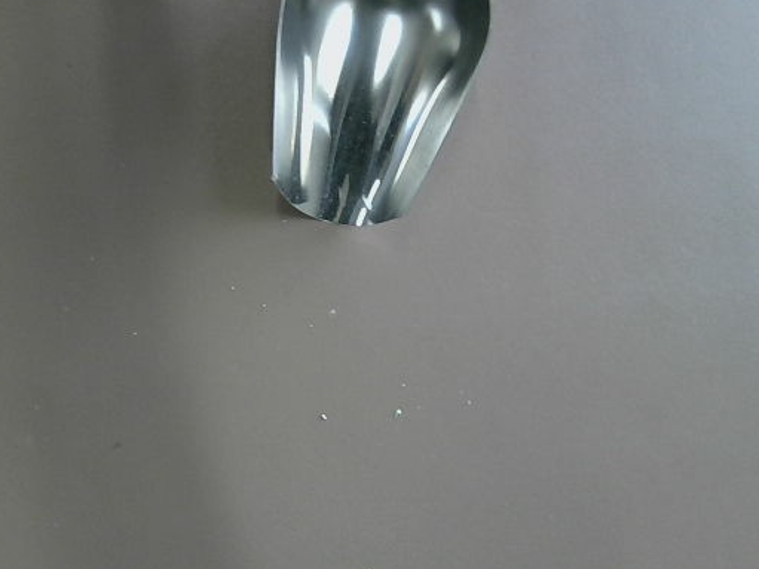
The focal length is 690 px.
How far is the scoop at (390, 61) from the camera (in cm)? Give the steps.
Real size ≈ 9.2 cm
Opposite edges: (278, 51), (473, 70)
Size in the image = √((473 − 278)² + (70 − 51)²) = 196 px
Depth = focal length × real size ÷ size in the image = 690 × 9.2 ÷ 196 = 32.4 cm
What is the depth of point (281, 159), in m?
0.33
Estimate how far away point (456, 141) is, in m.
0.36
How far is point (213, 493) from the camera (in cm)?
35.6
